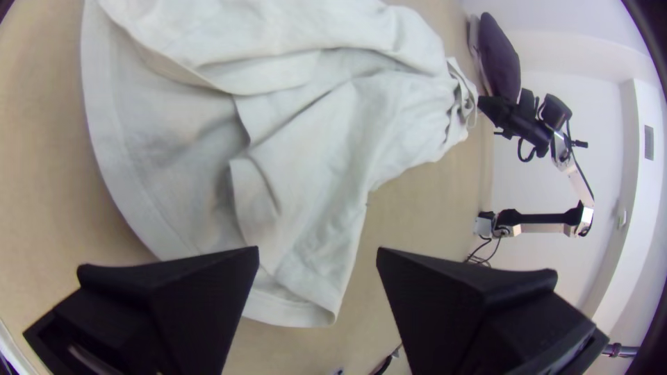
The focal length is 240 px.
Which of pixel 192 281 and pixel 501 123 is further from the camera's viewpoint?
pixel 501 123

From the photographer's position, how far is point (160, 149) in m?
0.108

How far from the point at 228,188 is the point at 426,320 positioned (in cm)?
12.4

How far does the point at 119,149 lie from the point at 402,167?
239mm

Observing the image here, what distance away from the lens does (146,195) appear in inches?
4.16

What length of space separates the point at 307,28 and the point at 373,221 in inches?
7.42

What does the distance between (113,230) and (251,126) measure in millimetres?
100

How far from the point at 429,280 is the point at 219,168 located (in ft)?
0.399

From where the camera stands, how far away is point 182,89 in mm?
110

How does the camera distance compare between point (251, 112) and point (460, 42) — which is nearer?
point (251, 112)

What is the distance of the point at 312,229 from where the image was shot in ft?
0.567

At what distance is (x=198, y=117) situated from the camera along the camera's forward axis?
119mm

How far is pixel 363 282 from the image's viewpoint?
24.9 centimetres

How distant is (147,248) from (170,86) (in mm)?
92

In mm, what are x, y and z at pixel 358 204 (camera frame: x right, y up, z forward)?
(28, -8, 161)

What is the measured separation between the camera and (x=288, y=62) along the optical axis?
0.131m

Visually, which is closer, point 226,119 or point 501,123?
point 226,119

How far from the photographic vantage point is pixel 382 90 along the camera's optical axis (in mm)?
165

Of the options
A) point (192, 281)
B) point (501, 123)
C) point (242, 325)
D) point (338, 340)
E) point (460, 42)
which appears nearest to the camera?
point (192, 281)

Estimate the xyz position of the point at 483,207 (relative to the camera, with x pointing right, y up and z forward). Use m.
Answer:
(0.593, -0.057, 0.698)

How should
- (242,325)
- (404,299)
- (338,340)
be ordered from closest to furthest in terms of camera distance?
(404,299) < (242,325) < (338,340)

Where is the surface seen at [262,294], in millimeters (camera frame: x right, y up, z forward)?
(-40, -77, 164)

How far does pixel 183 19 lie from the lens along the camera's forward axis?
98mm
